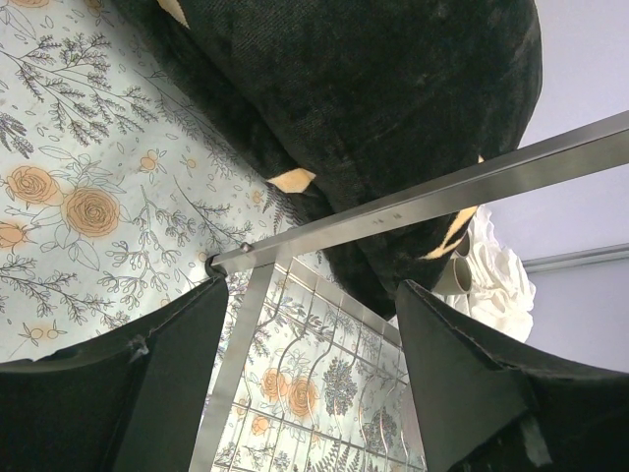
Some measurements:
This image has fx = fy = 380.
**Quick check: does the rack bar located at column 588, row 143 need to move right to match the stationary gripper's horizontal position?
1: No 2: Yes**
1: No

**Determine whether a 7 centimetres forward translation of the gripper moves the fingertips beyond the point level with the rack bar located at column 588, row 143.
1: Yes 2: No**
1: Yes

